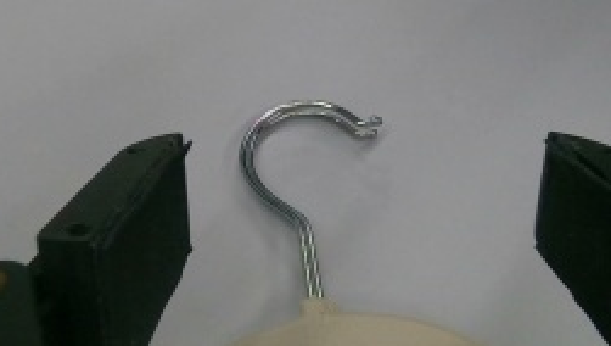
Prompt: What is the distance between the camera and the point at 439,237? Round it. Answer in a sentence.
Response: The depth of the point at 439,237 is 19 cm.

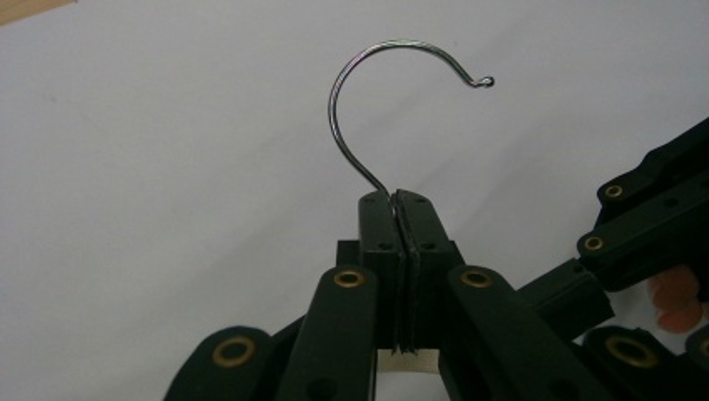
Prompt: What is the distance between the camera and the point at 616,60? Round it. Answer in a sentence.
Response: The depth of the point at 616,60 is 25 cm.

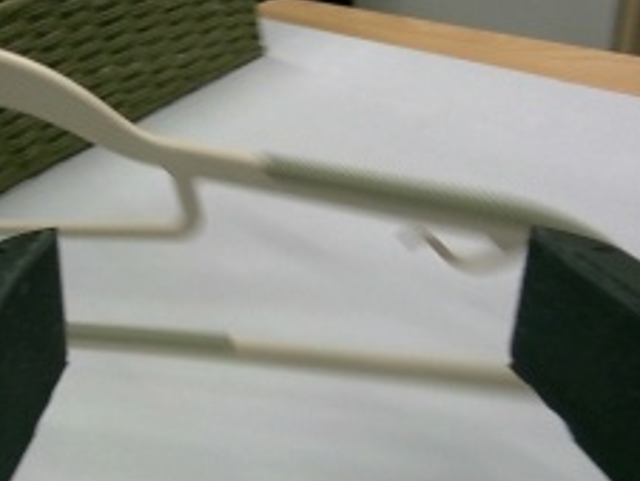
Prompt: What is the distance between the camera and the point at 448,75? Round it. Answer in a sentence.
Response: The depth of the point at 448,75 is 47 cm.

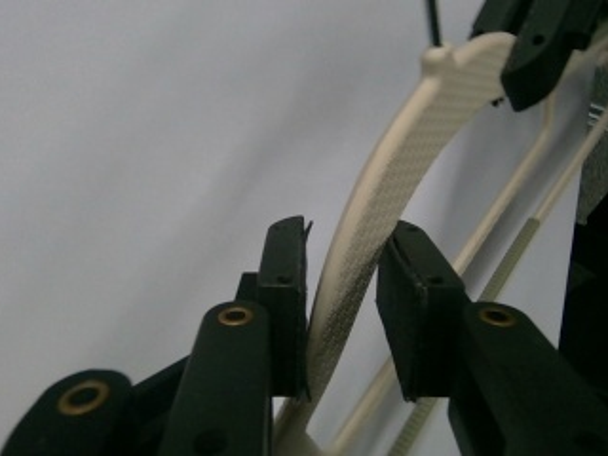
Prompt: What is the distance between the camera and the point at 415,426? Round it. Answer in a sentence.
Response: The depth of the point at 415,426 is 17 cm.

